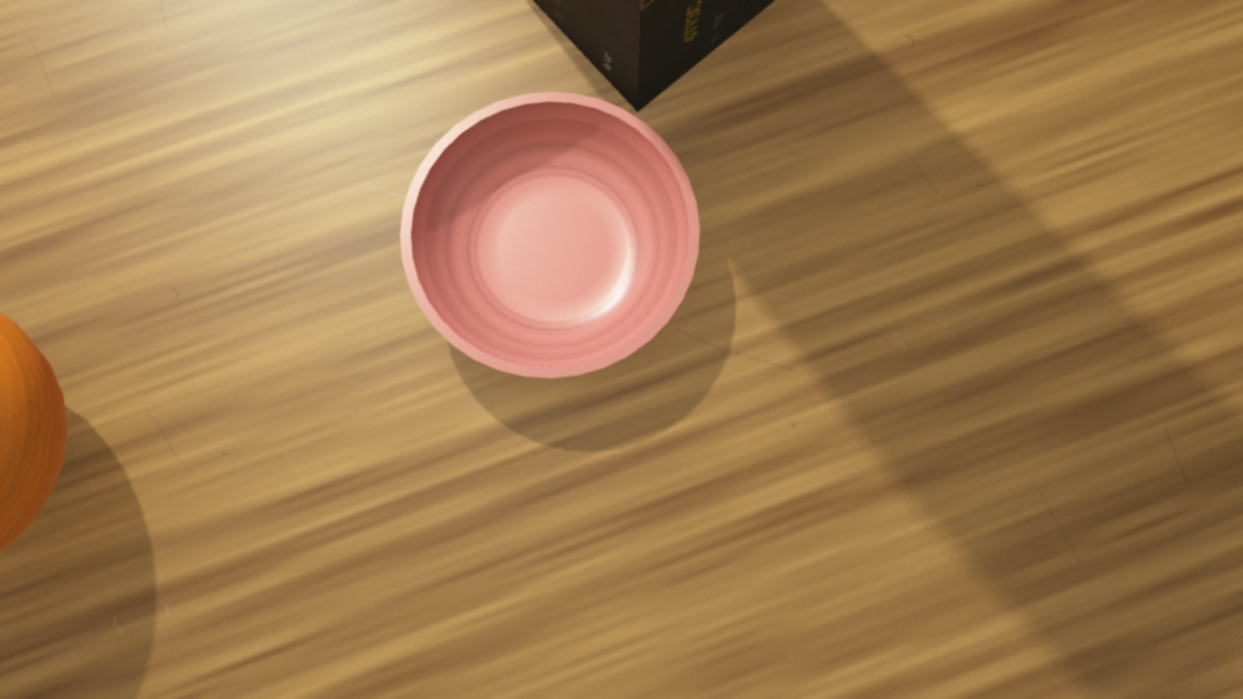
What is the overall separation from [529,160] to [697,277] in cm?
6.2

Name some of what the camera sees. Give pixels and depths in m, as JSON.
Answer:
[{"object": "bowl", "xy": [550, 235], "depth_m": 0.340}]

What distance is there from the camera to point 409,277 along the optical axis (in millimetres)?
321

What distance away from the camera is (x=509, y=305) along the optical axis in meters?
0.336

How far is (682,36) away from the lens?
32.7cm

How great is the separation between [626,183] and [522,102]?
39 millimetres

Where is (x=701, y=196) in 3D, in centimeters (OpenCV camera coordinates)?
(2.5, -4.7, 34.7)

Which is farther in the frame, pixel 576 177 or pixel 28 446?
pixel 576 177

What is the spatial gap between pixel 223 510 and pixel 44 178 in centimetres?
12.0

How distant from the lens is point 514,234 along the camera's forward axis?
1.117 feet

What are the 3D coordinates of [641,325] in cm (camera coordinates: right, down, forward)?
(0.6, -0.7, 32.2)

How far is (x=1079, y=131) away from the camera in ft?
1.152

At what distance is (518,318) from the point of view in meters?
0.334

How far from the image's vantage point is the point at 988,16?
0.359 meters

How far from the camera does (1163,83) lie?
1.163ft

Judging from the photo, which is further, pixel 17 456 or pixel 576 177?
pixel 576 177

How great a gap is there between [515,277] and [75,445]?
5.43 inches

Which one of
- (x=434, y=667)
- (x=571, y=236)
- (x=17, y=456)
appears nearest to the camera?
(x=17, y=456)
